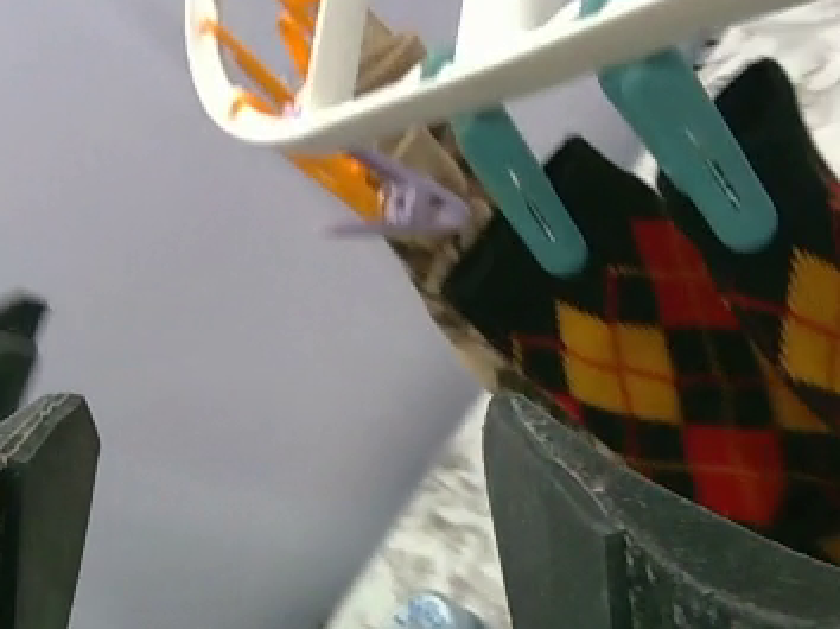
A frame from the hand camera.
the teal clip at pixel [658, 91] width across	1.7 centimetres
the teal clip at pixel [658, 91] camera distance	20.5 centimetres
